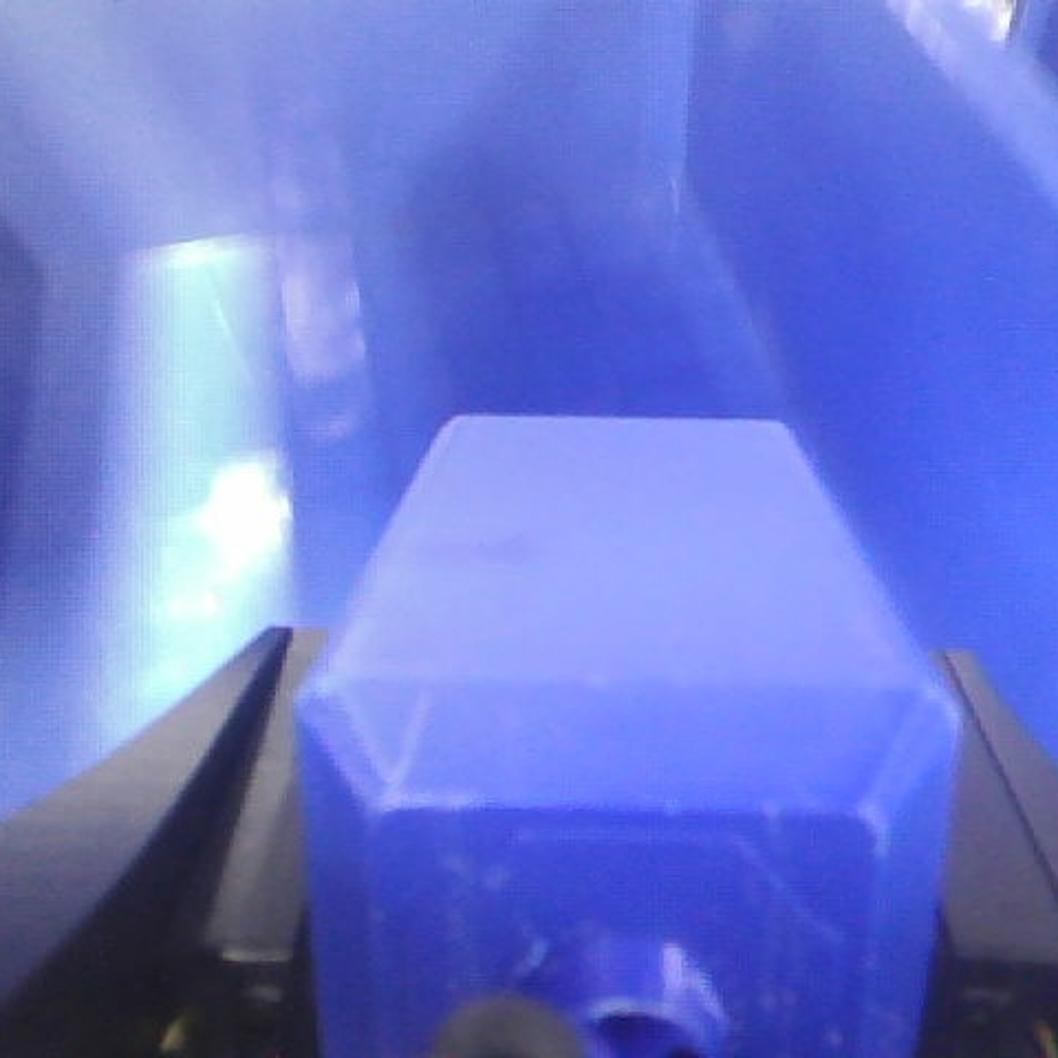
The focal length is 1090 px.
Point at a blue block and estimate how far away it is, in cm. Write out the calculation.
Position in the image: (627, 717)
Edge pixels: (303, 737), (953, 737)
Size in pixels = 953 - 303 = 650 px
Real size: about 4.3 cm
Depth = focal length * real size / size in pixels = 1090 * 4.3 / 650 = 7.2 cm
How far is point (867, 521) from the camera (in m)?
0.35
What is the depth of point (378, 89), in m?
0.43
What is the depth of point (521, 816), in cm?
6.8
